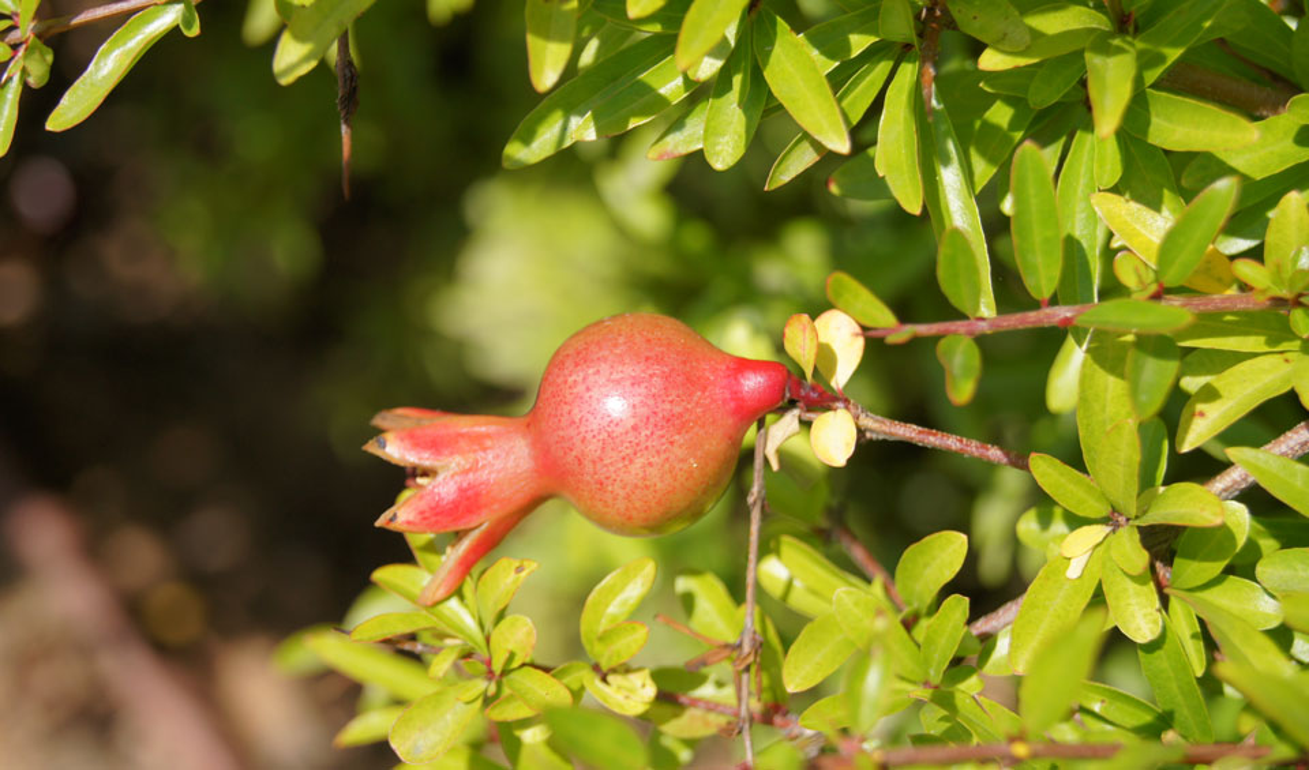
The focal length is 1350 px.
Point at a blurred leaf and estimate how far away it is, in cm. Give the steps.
Location: (584, 100)
Endpoints: (502, 161), (670, 38)
Apparent size = √((670 − 502)² + (161 − 38)²) = 208 px
Real size ≈ 3.3 cm
Distance from the camera = focal length × real size ÷ apparent size = 1350 × 3.3 ÷ 208 = 21.4 cm
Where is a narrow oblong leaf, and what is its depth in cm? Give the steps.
Location: (1035, 222)
Endpoints: (1027, 142), (1043, 299)
Apparent size = √((1043 − 1027)² + (299 − 142)²) = 158 px
Real size ≈ 2.2 cm
Distance from the camera = focal length × real size ÷ apparent size = 1350 × 2.2 ÷ 158 = 18.8 cm
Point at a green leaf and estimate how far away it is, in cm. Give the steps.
Location: (955, 203)
Endpoints: (933, 97), (985, 315)
Apparent size = √((985 − 933)² + (315 − 97)²) = 224 px
Real size ≈ 3.5 cm
Distance from the camera = focal length × real size ÷ apparent size = 1350 × 3.5 ÷ 224 = 21.1 cm
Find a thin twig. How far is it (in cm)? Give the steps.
Location: (1068, 318)
Endpoints: (867, 334), (1285, 301)
Apparent size = √((1285 − 867)² + (334 − 301)²) = 419 px
Real size ≈ 5.7 cm
Distance from the camera = focal length × real size ÷ apparent size = 1350 × 5.7 ÷ 419 = 18.4 cm
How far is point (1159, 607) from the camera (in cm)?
19.9
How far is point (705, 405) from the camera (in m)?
0.21
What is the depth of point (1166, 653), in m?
0.20
